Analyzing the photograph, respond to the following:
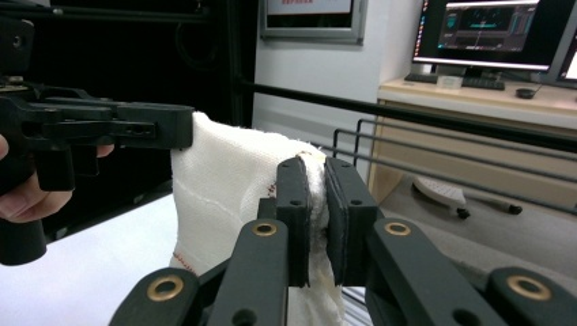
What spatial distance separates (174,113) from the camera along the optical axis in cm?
16.9

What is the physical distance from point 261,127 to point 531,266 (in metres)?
1.594

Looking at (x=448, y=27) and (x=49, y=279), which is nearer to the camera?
(x=49, y=279)

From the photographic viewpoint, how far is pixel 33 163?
0.560ft

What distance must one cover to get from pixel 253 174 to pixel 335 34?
4.729 feet

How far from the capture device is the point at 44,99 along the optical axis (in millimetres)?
179

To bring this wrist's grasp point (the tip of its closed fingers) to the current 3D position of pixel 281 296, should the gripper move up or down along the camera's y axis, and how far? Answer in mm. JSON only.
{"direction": "down", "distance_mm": 17}

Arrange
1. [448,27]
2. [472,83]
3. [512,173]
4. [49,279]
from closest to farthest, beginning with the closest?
[49,279] < [512,173] < [472,83] < [448,27]

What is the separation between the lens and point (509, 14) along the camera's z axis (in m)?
1.335

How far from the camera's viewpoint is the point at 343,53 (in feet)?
4.723

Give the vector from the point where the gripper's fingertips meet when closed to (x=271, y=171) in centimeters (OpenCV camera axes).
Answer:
(-1.6, -0.3, 1.3)

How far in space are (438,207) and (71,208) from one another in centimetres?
201.9

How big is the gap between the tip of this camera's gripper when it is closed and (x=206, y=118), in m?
0.095

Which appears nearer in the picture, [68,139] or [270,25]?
[68,139]

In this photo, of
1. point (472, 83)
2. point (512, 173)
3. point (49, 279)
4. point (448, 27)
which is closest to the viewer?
point (49, 279)

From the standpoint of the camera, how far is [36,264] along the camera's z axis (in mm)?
472

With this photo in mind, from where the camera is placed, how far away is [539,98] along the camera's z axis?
3.793 feet

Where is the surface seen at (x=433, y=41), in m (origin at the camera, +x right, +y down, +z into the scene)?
(0.770, -0.644, 1.557)

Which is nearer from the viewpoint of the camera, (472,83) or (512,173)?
(512,173)

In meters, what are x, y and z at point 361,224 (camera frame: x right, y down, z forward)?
(0.020, 0.017, 0.079)

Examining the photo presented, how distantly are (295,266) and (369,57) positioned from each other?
1439 millimetres

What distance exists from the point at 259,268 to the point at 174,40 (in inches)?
62.89

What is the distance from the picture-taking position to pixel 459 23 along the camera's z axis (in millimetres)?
1463

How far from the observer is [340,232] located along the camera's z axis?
8.1 centimetres

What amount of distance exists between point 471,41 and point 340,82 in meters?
0.672

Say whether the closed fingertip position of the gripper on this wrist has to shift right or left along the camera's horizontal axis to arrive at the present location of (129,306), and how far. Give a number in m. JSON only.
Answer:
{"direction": "left", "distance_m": 0.035}

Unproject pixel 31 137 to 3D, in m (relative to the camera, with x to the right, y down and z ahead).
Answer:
(-0.127, -0.012, 0.146)
